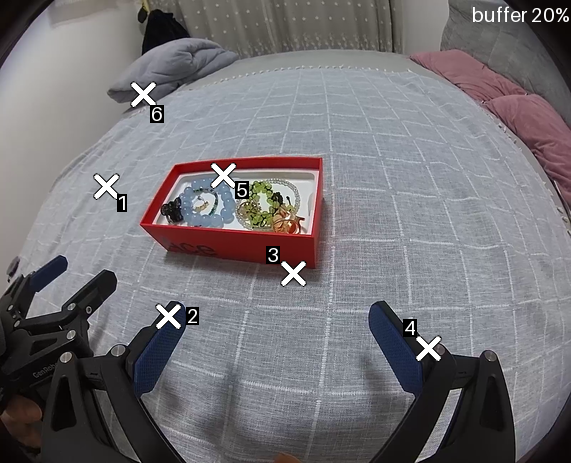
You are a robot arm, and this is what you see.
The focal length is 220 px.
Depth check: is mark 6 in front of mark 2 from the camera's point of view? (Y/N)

N

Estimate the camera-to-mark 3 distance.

211 millimeters

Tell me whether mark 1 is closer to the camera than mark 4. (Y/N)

N

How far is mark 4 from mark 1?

604 millimeters

